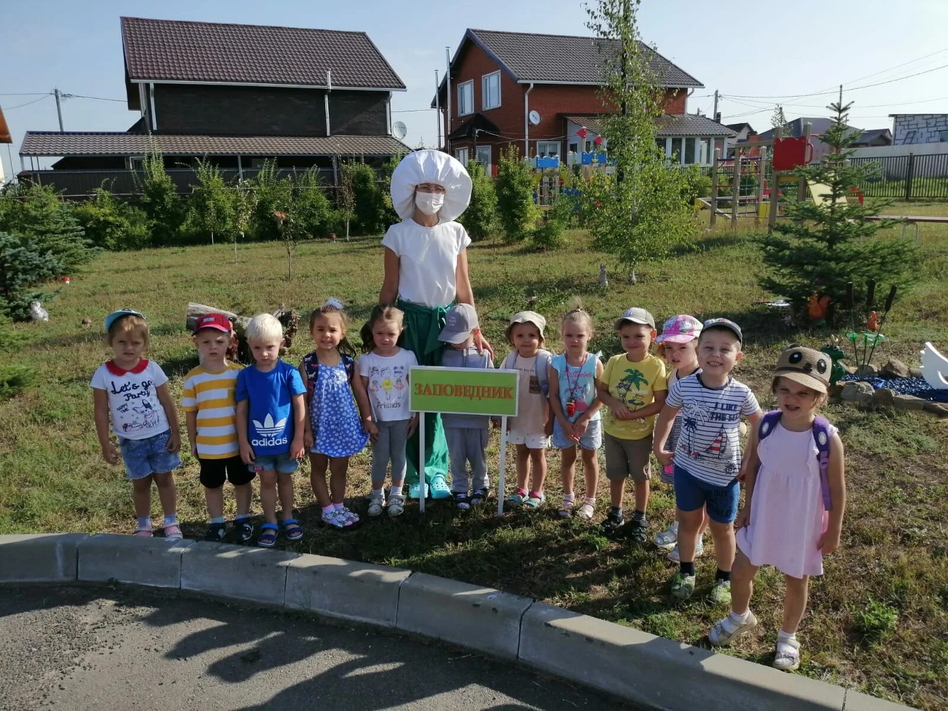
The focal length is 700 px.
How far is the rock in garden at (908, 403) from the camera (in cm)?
577.0
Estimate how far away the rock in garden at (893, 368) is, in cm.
657.4
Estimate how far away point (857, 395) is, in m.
6.008
